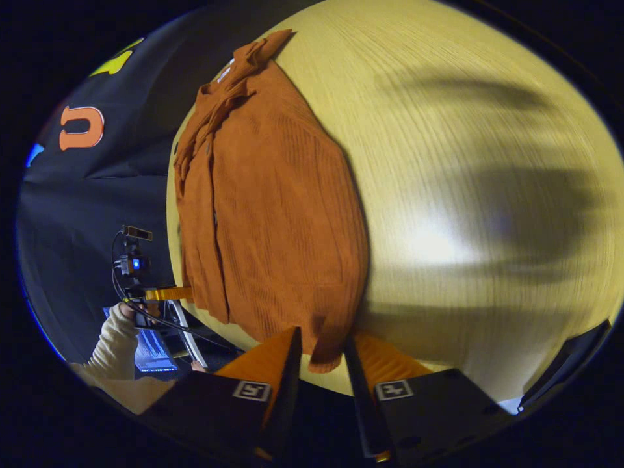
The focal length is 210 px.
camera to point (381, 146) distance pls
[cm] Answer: The camera is separated from point (381, 146) by 11.1 cm.
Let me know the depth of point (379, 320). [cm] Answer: From the lens, point (379, 320) is about 11.4 cm away.
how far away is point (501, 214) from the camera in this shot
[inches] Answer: Relative to the camera, point (501, 214) sits at a depth of 2.7 in.
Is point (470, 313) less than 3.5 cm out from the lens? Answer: No
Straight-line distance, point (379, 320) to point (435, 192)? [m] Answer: Going straight from point (379, 320) to point (435, 192) covers 0.091 m.
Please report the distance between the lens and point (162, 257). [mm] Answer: From where the picture was taken, point (162, 257) is about 1074 mm away.
